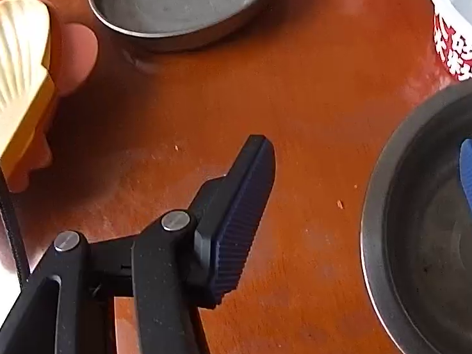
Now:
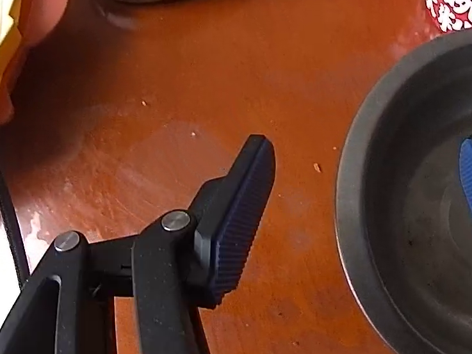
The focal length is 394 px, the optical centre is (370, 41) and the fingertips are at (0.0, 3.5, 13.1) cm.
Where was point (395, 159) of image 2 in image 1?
[412, 196]
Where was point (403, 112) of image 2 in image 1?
[418, 152]
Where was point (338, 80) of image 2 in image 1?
[357, 123]
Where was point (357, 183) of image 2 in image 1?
[378, 216]
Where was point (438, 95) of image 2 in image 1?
[449, 136]
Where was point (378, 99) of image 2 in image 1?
[396, 142]
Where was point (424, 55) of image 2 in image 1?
[436, 103]
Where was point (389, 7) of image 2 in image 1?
[402, 53]
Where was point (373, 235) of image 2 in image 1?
[392, 262]
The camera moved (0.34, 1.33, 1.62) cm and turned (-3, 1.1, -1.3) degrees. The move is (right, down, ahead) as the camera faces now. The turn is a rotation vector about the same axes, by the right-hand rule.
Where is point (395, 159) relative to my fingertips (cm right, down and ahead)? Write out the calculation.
Same point in image 1: (412, 196)
Lens distortion: too large to triangulate
Depth by eye ≈ 14.6 cm
Right of the camera = (x − centre x) × depth / focal length = (395 − 370) × 14.6 / 394 = 0.9 cm
Down from the camera = (y − centre y) × depth / focal length = (159 − 41) × 14.6 / 394 = 4.4 cm
Offset = (right, down, depth) − fingertips = (0.9, 4.4, 14.6) − (0.0, 3.5, 13.1) = (0.9, 0.9, 1.5) cm
Would the fingertips close on that exact spot? maybe
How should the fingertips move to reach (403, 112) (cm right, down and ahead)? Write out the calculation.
Same point in image 1: (418, 152)
Lens distortion: too large to triangulate
Depth by eye ≈ 14.4 cm
Right of the camera = (x − centre x) × depth / focal length = (403 − 370) × 14.4 / 394 = 1.2 cm
Down from the camera = (y − centre y) × depth / focal length = (112 − 41) × 14.4 / 394 = 2.6 cm
Offset = (right, down, depth) − fingertips = (1.2, 2.6, 14.4) − (0.0, 3.5, 13.1) = (1.2, -0.9, 1.3) cm
Would the fingertips close on that exact spot? no
